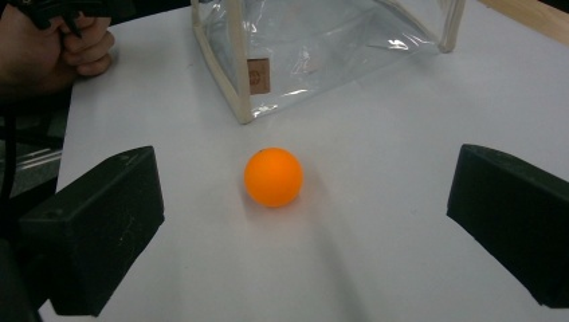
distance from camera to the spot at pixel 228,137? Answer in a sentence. The depth is 25.6 centimetres.
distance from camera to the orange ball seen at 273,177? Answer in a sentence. The depth is 18.6 centimetres.
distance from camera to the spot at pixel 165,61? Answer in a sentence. The depth is 34.4 centimetres.
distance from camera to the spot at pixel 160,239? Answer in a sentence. The depth is 20.1 centimetres.
